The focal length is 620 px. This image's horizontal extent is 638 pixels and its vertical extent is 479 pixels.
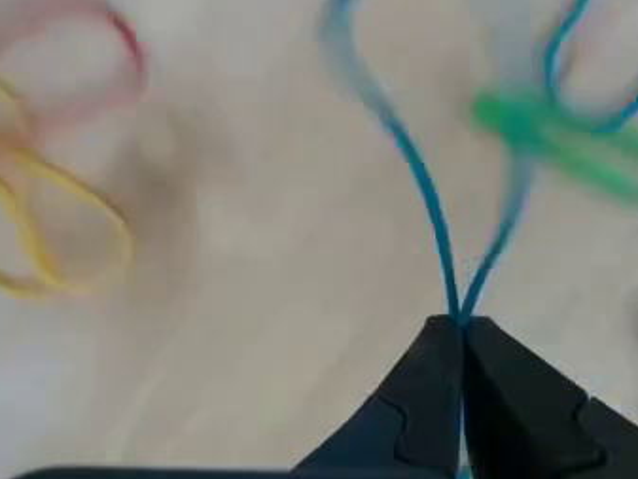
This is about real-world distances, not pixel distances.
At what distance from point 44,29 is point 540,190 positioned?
5.79 inches

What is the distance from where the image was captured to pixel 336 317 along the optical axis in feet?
0.650

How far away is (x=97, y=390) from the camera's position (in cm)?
21.1

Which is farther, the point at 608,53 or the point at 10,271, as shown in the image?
the point at 10,271

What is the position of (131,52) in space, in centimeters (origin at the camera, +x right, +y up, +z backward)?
(-5.1, 5.1, -17.3)

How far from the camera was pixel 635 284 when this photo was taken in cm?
19.0

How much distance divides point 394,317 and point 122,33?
115mm

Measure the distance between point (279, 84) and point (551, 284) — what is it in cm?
10.5

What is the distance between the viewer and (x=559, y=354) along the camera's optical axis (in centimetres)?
19.9

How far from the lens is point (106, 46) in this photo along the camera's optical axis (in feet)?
0.568

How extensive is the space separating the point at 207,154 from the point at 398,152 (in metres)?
0.056

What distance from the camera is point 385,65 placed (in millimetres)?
171

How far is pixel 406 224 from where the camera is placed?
0.186 m

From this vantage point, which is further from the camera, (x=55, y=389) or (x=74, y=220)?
(x=55, y=389)

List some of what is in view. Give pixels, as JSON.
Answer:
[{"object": "blue band", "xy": [417, 175]}]

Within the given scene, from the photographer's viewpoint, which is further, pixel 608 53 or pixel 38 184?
pixel 38 184

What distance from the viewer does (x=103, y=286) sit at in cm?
19.8

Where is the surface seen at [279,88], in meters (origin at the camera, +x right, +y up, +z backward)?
(-0.011, 0.043, -0.175)
